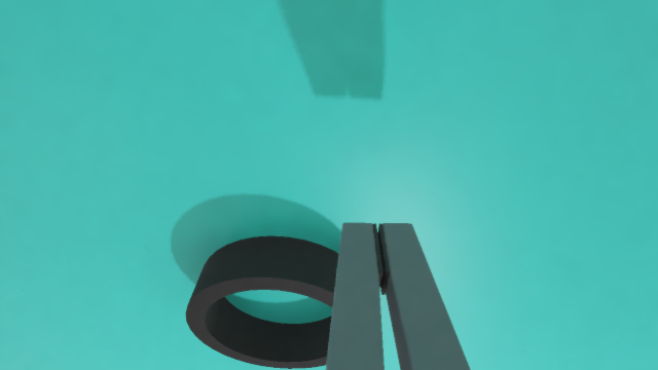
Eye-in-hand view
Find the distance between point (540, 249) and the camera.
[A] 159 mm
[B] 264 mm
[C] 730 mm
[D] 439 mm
A

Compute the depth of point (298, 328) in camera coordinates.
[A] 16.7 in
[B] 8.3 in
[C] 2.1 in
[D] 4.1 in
B

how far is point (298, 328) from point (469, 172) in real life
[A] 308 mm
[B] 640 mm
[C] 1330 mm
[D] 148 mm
D

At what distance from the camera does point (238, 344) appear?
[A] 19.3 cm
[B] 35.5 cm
A

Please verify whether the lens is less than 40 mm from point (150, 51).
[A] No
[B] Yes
A

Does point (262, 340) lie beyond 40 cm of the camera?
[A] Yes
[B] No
B

